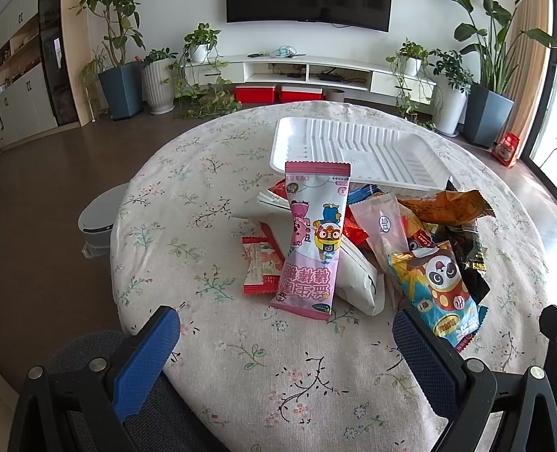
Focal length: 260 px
Is pixel (362, 122) nearer to the camera than pixel (238, 262), or the other way round?
Pixel (238, 262).
Work out whether pixel (315, 365) or pixel (119, 150) is the more distant one.
Pixel (119, 150).
Pixel (98, 288) and pixel (205, 327): which one is nearer to the camera?
Pixel (205, 327).
At what distance from the camera does pixel (271, 227) appear? Round it. Say it as you would aloud.
Twenty-four centimetres.
If you measured straight from pixel (119, 150) to pixel (205, 327) with a ruler, what would you get? Round it. Say it as you would aloud.
One hundred eighty-seven centimetres.
